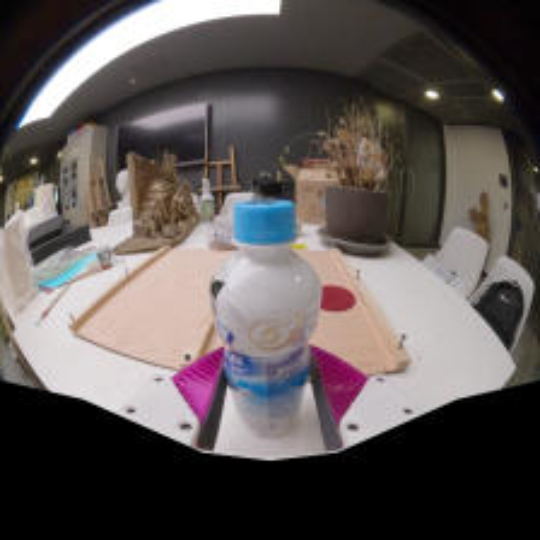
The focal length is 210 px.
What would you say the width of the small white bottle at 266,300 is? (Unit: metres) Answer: 0.047 metres
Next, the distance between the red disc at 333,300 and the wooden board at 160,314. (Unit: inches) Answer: 12.7 inches
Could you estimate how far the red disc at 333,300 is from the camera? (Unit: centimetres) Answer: 38.5 centimetres
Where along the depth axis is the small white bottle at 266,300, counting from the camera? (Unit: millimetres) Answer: 86 millimetres
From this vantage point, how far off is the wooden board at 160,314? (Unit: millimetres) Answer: 336 millimetres
